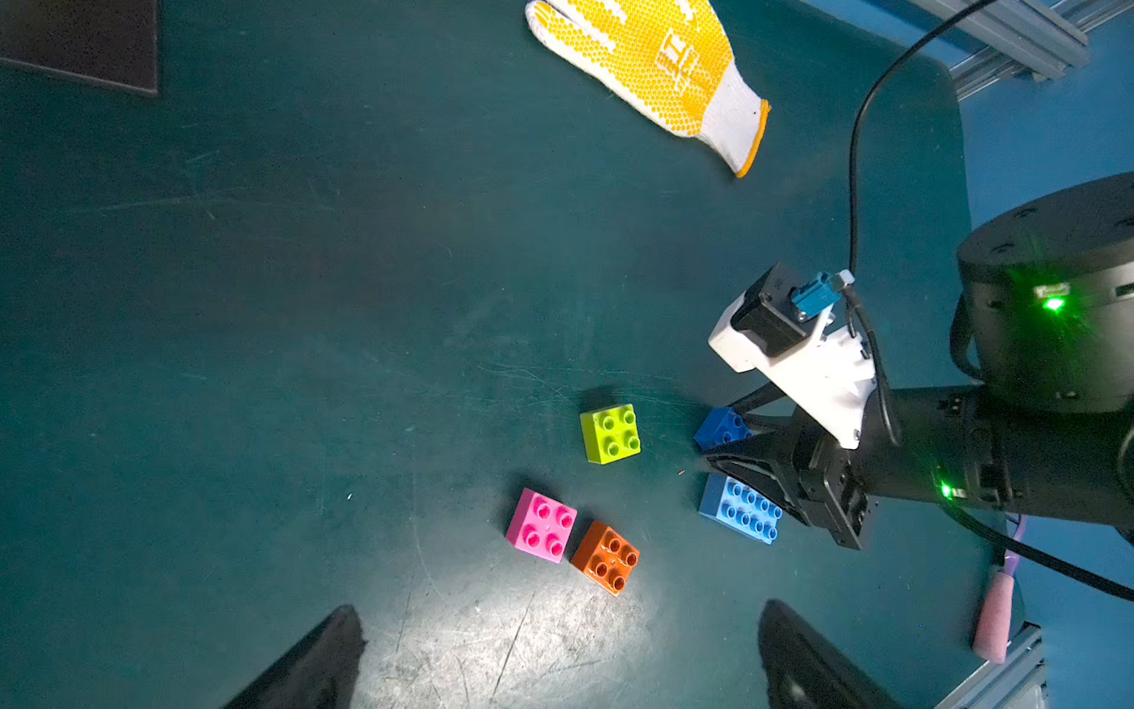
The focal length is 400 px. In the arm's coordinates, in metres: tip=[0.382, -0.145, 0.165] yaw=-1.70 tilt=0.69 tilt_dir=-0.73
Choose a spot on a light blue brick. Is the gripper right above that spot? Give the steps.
Light blue brick: at (739, 509)
Going straight down, the gripper lands at: (454, 480)
Offset right in the image: about 0.208 m
Offset up in the image: about -0.033 m
Image right, in the arm's axes = (cos(yaw), sin(yaw)) = (cos(-1.70), sin(-1.70)) = (-0.129, -0.992)
Image up, in the arm's axes = (-sin(yaw), cos(yaw)) = (0.992, -0.129)
Move = offset right * image right + offset up * image up = 0.208 * (-0.129, -0.992) + (-0.033) * (0.992, -0.129) = (-0.060, -0.202) m
Target = tip + move = (0.382, -0.145) + (-0.060, -0.202) = (0.322, -0.347) m
Length of the move = sqrt((-0.060)^2 + (-0.202)^2) = 0.211 m
Lined up (within 0.02 m)? 0.211 >= 0.02, so no
